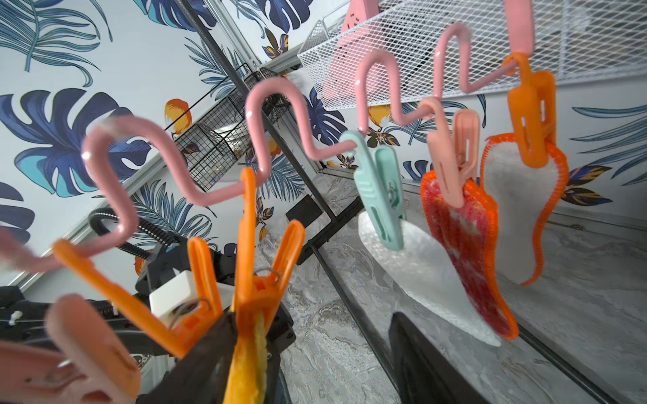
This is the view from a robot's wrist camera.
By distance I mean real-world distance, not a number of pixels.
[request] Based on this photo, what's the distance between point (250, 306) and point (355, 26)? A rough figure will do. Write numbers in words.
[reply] Thirty-five centimetres
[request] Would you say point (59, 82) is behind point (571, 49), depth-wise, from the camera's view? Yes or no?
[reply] Yes
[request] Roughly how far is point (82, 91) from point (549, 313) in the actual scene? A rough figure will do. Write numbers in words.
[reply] Ninety-seven centimetres
